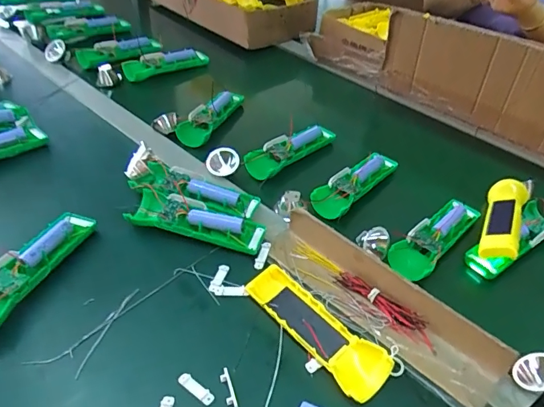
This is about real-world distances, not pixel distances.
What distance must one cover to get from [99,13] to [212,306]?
3.186 ft

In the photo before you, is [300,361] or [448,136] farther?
[448,136]

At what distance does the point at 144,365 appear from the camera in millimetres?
431

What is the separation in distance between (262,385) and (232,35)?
886 millimetres

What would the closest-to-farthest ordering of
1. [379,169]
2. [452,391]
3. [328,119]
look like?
[452,391] → [379,169] → [328,119]

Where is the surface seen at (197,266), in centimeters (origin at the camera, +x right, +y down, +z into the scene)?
(-8.6, 7.3, 52.3)

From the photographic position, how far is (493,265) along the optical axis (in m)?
0.54

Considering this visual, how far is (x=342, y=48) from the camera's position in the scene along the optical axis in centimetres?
96.1

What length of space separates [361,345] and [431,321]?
0.08m

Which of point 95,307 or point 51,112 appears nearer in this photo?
point 95,307

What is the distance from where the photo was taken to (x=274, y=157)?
653 millimetres

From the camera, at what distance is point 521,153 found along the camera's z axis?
0.76 m

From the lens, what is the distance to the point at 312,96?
1098mm

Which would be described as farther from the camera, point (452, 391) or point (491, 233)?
point (491, 233)

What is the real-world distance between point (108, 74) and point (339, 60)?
0.47m

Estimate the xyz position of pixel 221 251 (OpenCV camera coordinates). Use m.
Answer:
(-0.059, 0.057, 0.538)

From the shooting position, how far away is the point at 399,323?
45.6 cm

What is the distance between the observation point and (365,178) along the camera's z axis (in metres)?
0.64

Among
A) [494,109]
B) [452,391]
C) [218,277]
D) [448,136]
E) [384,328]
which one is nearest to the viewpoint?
[452,391]

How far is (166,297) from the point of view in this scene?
494mm

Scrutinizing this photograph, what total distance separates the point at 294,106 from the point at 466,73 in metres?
0.46

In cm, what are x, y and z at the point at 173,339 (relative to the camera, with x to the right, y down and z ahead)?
(-9.8, 13.5, 45.3)

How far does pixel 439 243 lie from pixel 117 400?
1.273 ft
